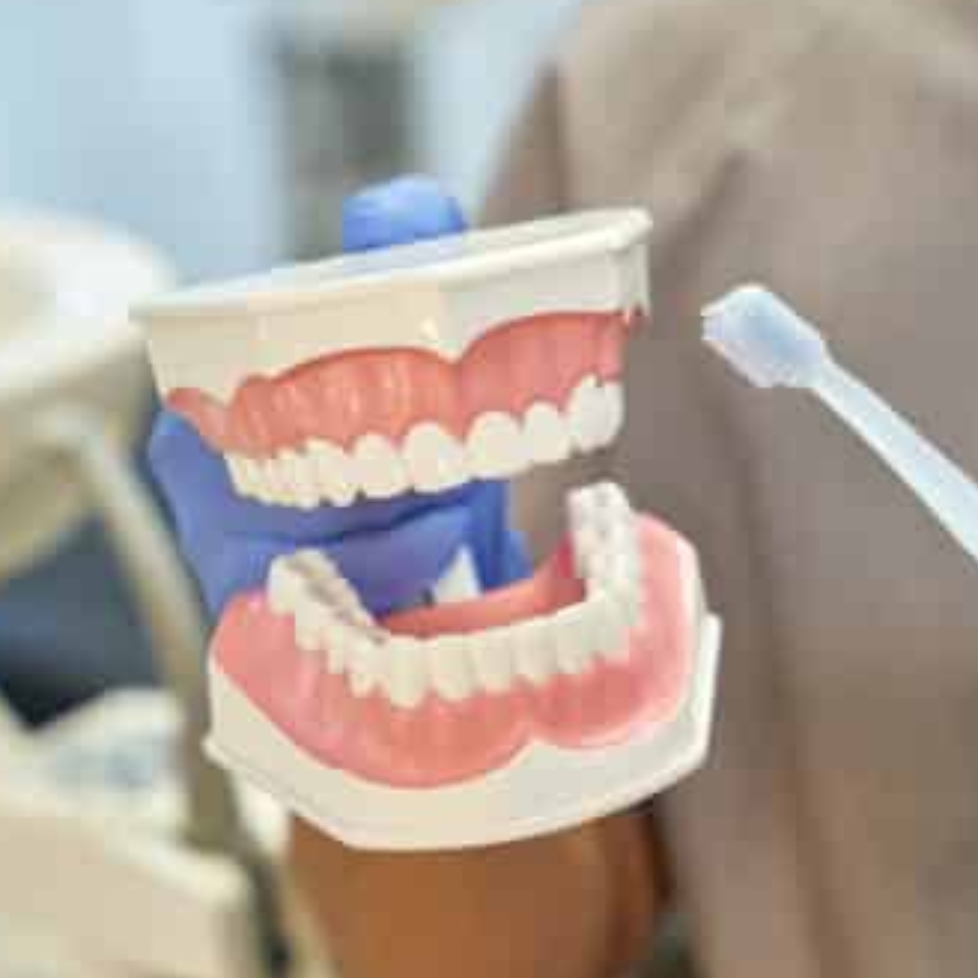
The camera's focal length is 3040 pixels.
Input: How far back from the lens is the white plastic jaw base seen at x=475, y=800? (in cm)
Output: about 57.7 cm
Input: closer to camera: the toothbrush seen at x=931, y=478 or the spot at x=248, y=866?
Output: the toothbrush seen at x=931, y=478
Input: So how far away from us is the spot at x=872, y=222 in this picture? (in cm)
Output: about 77.0 cm
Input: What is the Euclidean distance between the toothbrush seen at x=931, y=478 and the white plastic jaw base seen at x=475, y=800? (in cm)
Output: about 10.8 cm
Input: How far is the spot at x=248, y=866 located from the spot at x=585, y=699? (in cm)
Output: about 28.5 cm
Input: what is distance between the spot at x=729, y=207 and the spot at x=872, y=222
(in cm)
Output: about 4.3 cm
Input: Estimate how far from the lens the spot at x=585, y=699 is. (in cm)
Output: about 58.5 cm
